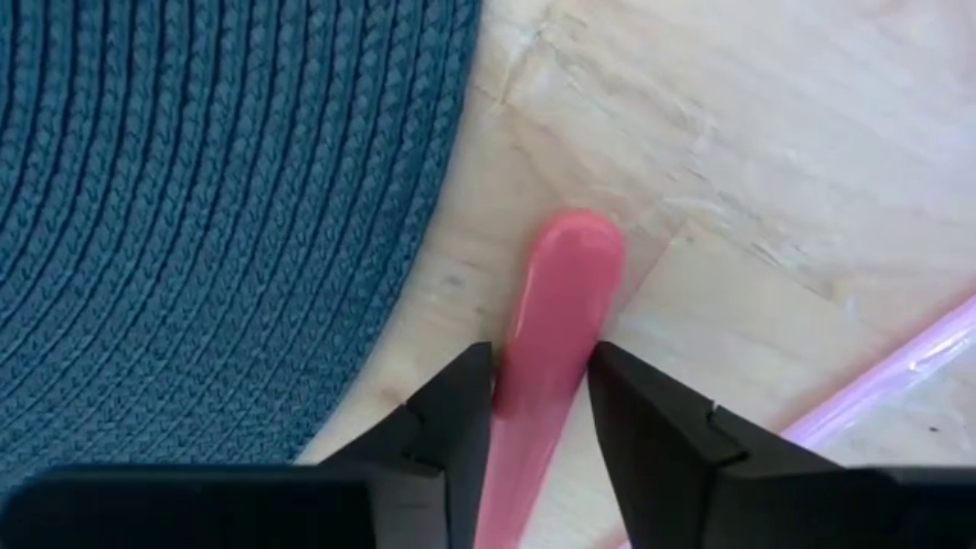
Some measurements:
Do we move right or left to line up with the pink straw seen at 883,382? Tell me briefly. I'm going with right.
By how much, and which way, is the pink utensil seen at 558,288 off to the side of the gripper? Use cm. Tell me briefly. Approximately 0.3 cm to the right.
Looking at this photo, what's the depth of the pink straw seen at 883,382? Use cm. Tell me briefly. 10.7 cm, roughly.
